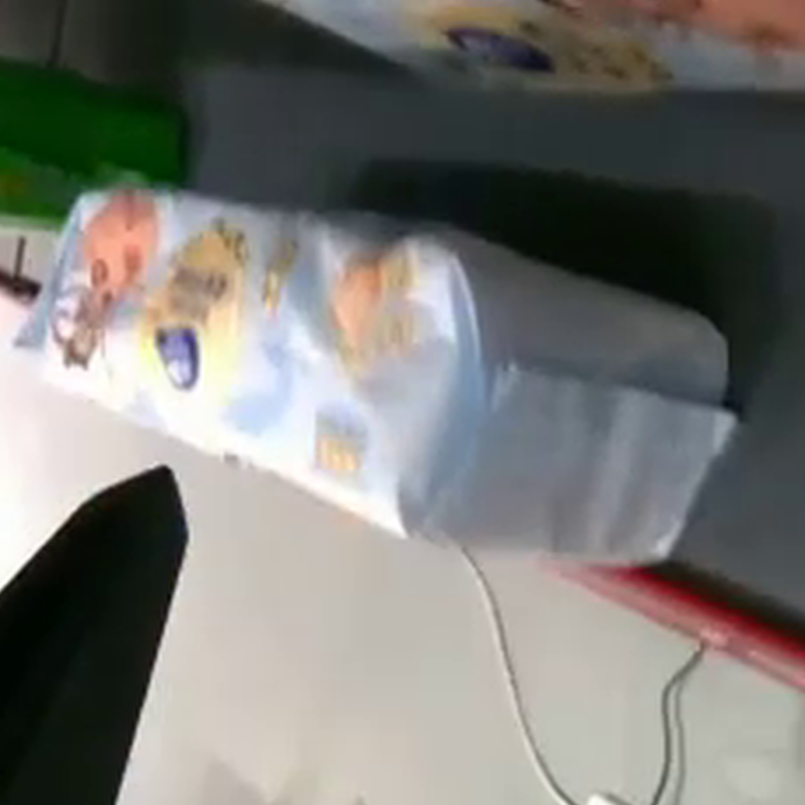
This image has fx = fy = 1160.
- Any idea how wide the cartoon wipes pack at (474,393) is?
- 6.9cm
